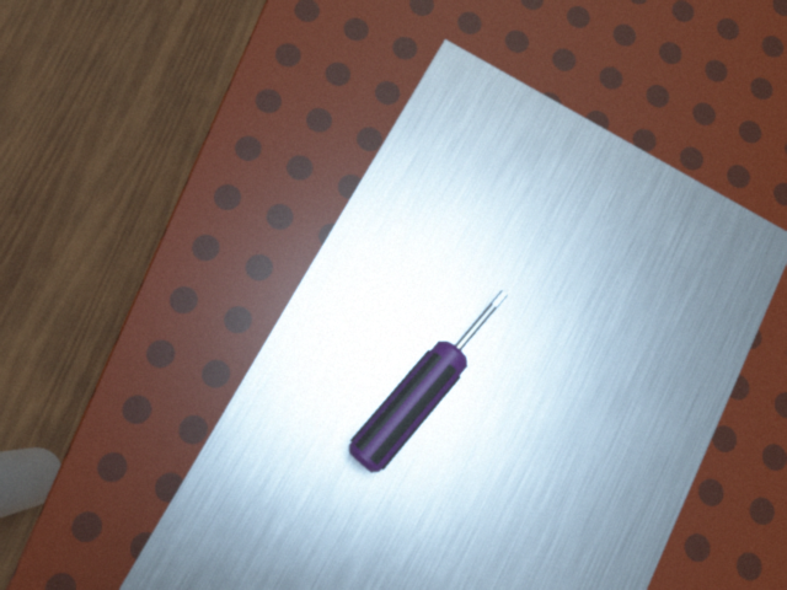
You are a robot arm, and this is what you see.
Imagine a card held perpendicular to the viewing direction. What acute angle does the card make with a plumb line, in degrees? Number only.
79

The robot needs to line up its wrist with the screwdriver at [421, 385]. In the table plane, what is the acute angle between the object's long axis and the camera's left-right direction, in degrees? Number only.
49

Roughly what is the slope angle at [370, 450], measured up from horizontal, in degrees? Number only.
8

